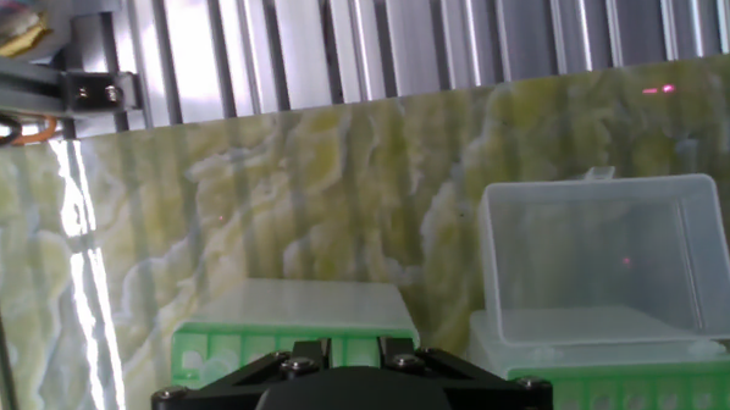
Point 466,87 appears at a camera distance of 0.401 meters.
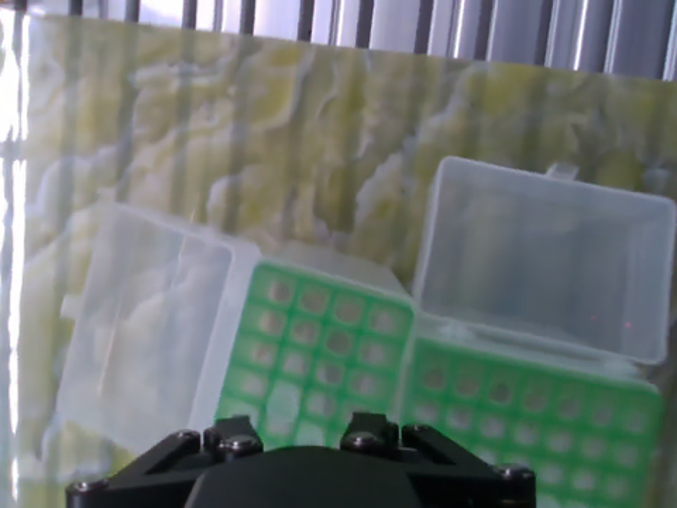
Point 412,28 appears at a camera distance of 0.428 meters.
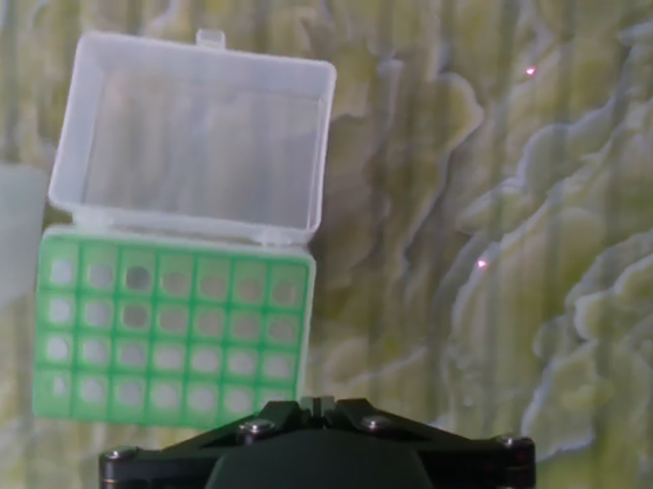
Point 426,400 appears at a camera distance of 0.434 meters.
